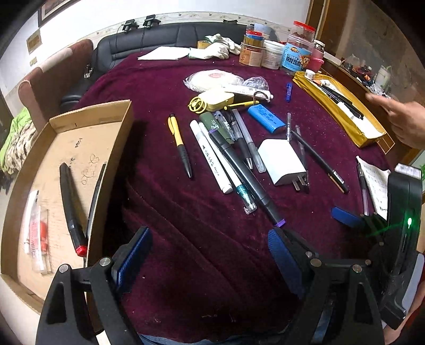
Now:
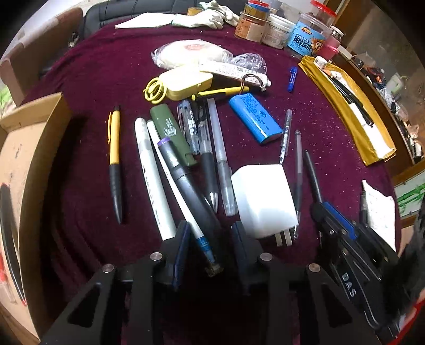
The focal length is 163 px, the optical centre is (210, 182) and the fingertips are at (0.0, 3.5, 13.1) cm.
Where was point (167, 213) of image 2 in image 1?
[222, 169]
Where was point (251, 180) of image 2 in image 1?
[271, 146]
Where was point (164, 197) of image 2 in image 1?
[218, 161]
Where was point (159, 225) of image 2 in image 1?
[218, 176]
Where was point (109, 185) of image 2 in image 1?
[179, 156]
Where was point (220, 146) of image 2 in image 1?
[247, 135]
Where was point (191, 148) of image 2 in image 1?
[230, 136]
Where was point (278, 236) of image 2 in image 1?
[295, 183]
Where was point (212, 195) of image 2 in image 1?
[248, 160]
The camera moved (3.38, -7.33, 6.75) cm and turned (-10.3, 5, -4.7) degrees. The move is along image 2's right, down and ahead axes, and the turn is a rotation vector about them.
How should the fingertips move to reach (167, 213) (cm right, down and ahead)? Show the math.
Same point in image 1: (222, 169)
Lens distortion: small
Corrected for the turn = (222, 169) rotated by (10.3, -5, 4.7) degrees = (210, 139)
Parallax in y = 139 - 213 = -74 px
Pixels from centre = 139 - 182 = -43 px
Depth = (focal length * move down - pixels from centre * move ahead) / parallax = (163 * (-7.33) - (-43) * 6.75) / (-74) = (-1194.79 - (-290.25)) / (-74) = -904.54 / (-74) = 12.2 cm
Right of the camera = (x - centre x) * depth / focal length = (167 - 210) * 12.2 / 163 = -3.2 cm
Down from the camera = (y - centre y) * depth / focal length = (213 - 182) * 12.2 / 163 = 2.3 cm
From the fingertips = (right, down, depth) - fingertips = (-3.2, 2.3, 12.2) - (0.0, 3.5, 13.1) = (-3.2, -1.2, -0.9) cm
Between the fingers? maybe
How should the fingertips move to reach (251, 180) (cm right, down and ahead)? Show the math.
Same point in image 1: (271, 146)
Lens distortion: small
Corrected for the turn = (271, 146) rotated by (10.3, -5, 4.7) degrees = (262, 120)
Parallax in y = 120 - 180 = -60 px
Pixels from centre = 120 - 182 = -62 px
Depth = (focal length * move down - pixels from centre * move ahead) / parallax = (163 * (-7.33) - (-62) * 6.75) / (-60) = (-1194.79 - (-418.5)) / (-60) = -776.29 / (-60) = 12.9 cm
Right of the camera ≈ 3.4 cm
Down from the camera ≈ -0.2 cm
From the fingertips = (right, down, depth) - fingertips = (3.4, -0.2, 12.9) - (0.0, 3.5, 13.1) = (3.4, -3.7, -0.2) cm
Between the fingers? no
